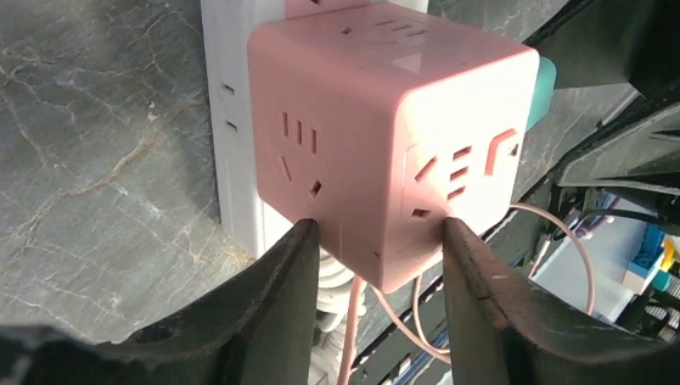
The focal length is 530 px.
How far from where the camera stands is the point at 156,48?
163 mm

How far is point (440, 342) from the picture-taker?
0.404 metres

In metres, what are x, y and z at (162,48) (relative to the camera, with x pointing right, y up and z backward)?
(-0.054, 0.044, -0.164)

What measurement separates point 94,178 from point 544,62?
6.65 inches

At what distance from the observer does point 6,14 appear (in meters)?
0.135

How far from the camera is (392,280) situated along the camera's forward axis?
0.140m

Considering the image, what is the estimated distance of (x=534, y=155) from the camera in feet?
1.273

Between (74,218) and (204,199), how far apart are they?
1.75 inches

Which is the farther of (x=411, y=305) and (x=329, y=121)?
(x=411, y=305)

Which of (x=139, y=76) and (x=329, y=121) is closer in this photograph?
(x=329, y=121)

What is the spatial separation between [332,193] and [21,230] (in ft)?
0.309

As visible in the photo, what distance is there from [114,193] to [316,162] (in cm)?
7.5

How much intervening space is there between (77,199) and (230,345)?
0.403ft

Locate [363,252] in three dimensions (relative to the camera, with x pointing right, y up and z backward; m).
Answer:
(0.006, -0.016, -0.139)

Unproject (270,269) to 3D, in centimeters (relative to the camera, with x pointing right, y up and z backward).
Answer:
(-1.3, -1.5, -10.4)

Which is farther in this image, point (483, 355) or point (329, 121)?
point (329, 121)

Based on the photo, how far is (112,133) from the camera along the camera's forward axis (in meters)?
0.166

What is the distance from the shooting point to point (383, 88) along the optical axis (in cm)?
11.6

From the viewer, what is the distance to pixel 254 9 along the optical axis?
14.7 centimetres

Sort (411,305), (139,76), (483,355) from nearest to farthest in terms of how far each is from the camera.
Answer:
(483,355) < (139,76) < (411,305)

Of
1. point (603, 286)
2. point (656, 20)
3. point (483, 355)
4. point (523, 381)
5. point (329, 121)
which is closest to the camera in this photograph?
point (523, 381)

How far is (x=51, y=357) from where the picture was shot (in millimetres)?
36
